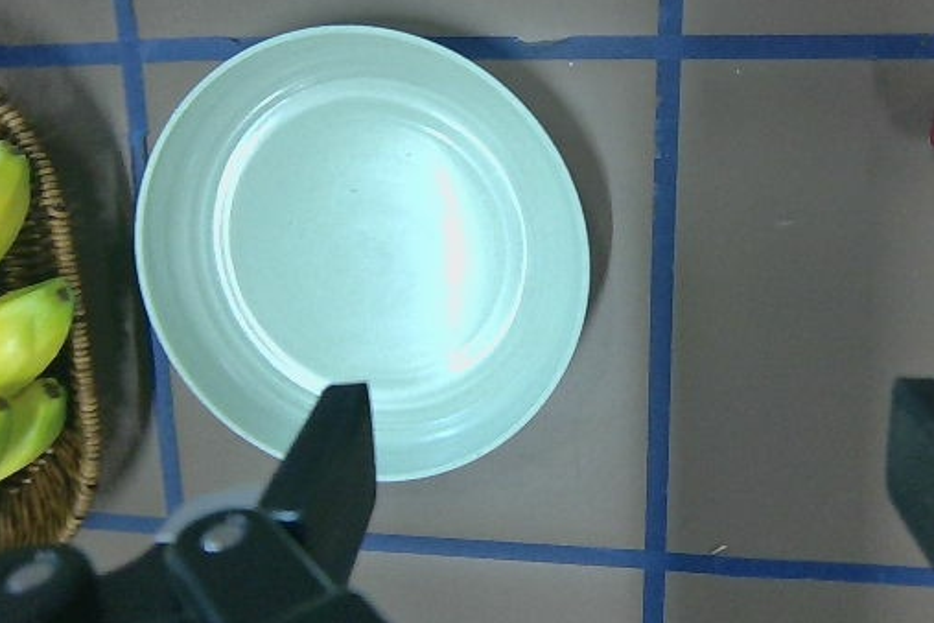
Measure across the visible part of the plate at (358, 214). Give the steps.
True size: about 19.3 cm
Edges: (140, 200), (586, 300)
Size in pixels = sqrt((586 - 140)^2 + (300 - 200)^2) = 457 px
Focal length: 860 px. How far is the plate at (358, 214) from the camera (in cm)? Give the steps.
Distance from the camera = focal length * true size / size in pixels = 860 * 19.3 / 457 = 36.3 cm
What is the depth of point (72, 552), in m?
0.099
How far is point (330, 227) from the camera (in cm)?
37.8
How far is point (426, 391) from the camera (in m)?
0.385
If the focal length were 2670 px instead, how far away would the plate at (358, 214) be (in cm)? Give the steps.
Distance from the camera = focal length * true size / size in pixels = 2670 * 19.3 / 457 = 112.8 cm
